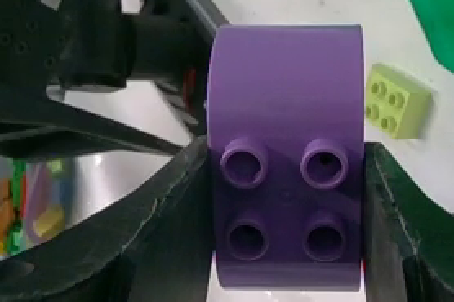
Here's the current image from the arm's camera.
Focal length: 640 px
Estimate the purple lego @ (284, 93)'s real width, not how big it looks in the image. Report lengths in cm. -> 3.1 cm
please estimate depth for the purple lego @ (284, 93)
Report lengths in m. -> 0.133 m
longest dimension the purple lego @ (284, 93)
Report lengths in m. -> 0.057 m
